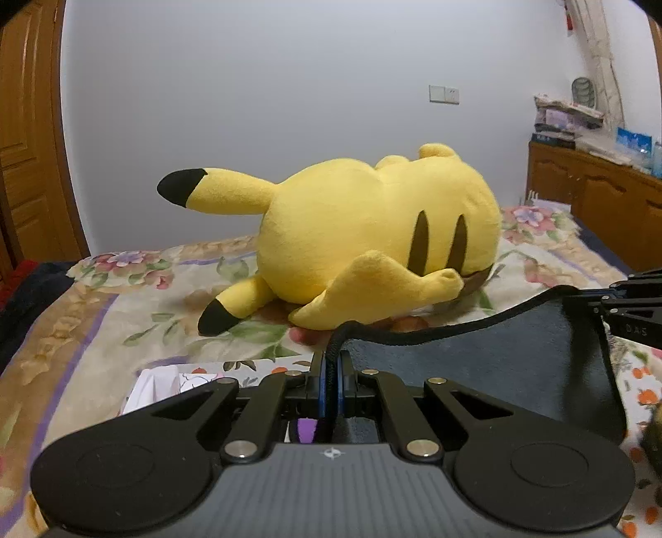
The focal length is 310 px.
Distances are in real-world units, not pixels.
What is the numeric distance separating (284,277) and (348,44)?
1.32 metres

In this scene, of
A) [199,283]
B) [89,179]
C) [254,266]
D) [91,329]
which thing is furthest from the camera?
[89,179]

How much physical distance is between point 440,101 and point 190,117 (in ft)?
4.00

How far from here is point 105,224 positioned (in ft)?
4.29

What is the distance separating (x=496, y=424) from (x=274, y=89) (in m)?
1.47

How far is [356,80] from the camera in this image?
1196mm

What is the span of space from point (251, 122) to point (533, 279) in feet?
4.19

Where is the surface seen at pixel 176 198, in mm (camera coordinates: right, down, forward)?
(-214, -120, 368)

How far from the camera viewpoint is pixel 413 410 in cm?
7.6

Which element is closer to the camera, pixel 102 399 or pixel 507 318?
pixel 507 318

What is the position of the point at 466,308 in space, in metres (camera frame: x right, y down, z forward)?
(0.219, 0.036, 0.477)

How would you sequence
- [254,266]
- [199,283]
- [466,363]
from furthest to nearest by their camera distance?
[254,266]
[199,283]
[466,363]

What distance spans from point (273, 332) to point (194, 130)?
1234 mm

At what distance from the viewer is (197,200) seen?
0.37 metres

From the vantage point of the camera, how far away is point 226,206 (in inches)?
15.15

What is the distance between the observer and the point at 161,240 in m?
1.42

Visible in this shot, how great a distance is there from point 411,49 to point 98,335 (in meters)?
1.63

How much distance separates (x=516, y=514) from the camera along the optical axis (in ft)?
0.12

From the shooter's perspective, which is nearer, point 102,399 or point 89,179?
point 102,399

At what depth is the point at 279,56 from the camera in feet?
3.58

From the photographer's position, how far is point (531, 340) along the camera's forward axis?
214mm

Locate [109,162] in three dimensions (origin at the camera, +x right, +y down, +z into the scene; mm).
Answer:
(-1141, -632, 1160)

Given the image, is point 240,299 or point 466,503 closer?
point 466,503
